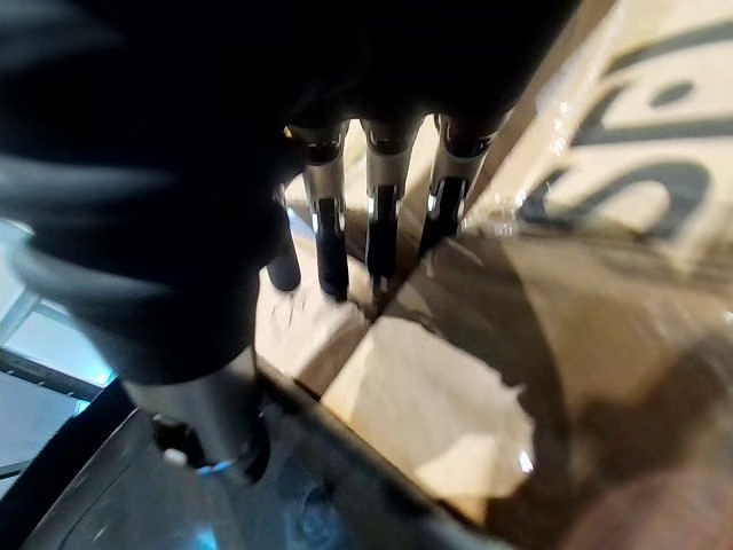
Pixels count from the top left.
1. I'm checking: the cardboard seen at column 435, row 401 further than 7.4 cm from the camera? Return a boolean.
True
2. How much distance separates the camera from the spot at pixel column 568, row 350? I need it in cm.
8.6 cm
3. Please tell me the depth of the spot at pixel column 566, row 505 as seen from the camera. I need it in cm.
6.9 cm
